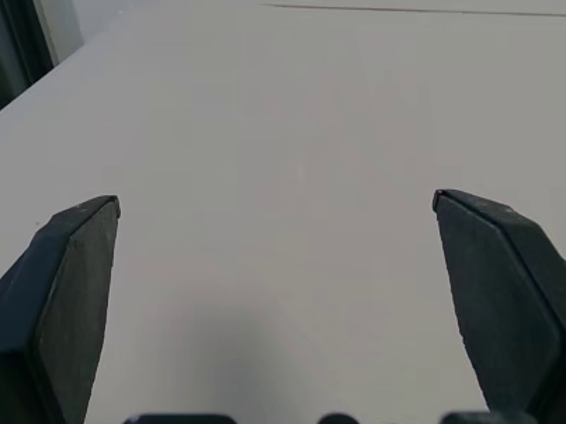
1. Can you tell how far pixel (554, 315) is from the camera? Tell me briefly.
It's roughly 0.080 m from the lens.
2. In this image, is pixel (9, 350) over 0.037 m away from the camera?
Yep
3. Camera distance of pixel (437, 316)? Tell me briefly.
Estimated at 0.194 m.
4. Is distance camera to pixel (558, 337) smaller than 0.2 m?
Yep
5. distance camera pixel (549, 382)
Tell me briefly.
Estimated at 0.080 m.
